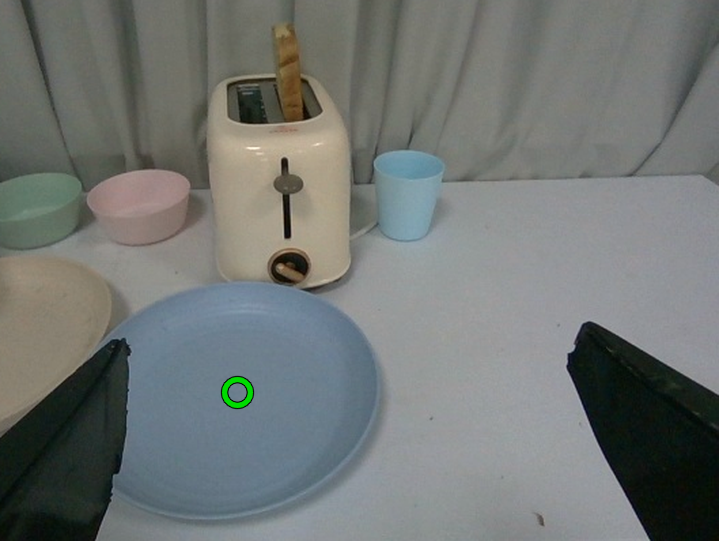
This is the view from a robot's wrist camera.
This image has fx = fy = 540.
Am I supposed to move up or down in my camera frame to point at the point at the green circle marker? Down.
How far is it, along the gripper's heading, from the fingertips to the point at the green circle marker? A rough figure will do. 23 centimeters.
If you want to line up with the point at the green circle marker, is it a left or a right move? Left.
